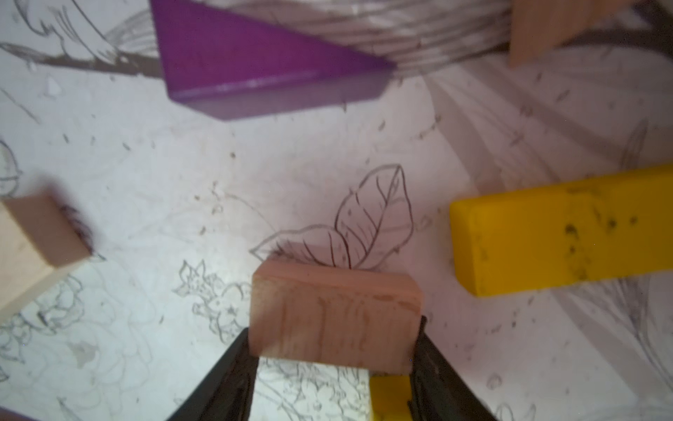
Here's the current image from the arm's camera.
- the spot at pixel x=189, y=300 observed depth: 3.9 inches
- depth at the spot at pixel x=140, y=98: 3.5 inches
- the spot at pixel x=363, y=46 distance to camera: 3.3 inches
